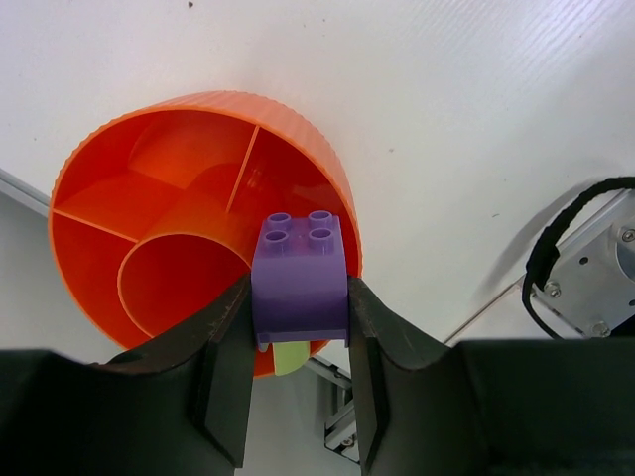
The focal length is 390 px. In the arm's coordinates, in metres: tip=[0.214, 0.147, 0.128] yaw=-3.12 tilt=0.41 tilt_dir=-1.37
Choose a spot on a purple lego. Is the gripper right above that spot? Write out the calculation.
Purple lego: at (299, 268)
Spot straight below the gripper: (303, 286)
Error right in the picture ≈ 0.000 m
Error up in the picture ≈ 0.014 m
Picture right, in the arm's axes = (cos(yaw), sin(yaw)) = (cos(-3.12), sin(-3.12)) = (-1.000, -0.022)
Picture up, in the arm's axes = (-sin(yaw), cos(yaw)) = (0.022, -1.000)
Move = error right × picture right + error up × picture up = 0.000 × (-1.000, -0.022) + 0.014 × (0.022, -1.000) = (0.000, -0.014) m
Goal = tip + move = (0.214, 0.147) + (0.000, -0.014) = (0.214, 0.133) m
Distance to move = √(0.000² + (-0.014)²) = 0.014 m
Lined up (within 0.02 m)? 0.014 < 0.02, so yes
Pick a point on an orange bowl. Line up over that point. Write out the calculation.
Orange bowl: at (164, 197)
Spot straight below the gripper: (303, 286)
Error right in the picture ≈ -0.090 m
Error up in the picture ≈ 0.006 m
Picture right, in the arm's axes = (cos(yaw), sin(yaw)) = (cos(-3.12), sin(-3.12)) = (-1.000, -0.022)
Picture up, in the arm's axes = (-sin(yaw), cos(yaw)) = (0.022, -1.000)
Move = error right × picture right + error up × picture up = -0.090 × (-1.000, -0.022) + 0.006 × (0.022, -1.000) = (0.090, -0.004) m
Goal = tip + move = (0.214, 0.147) + (0.090, -0.004) = (0.304, 0.143) m
Distance to move = √(0.090² + (-0.004)²) = 0.090 m
Lined up before the move (within 0.02 m)? 0.090 ≥ 0.02, so no
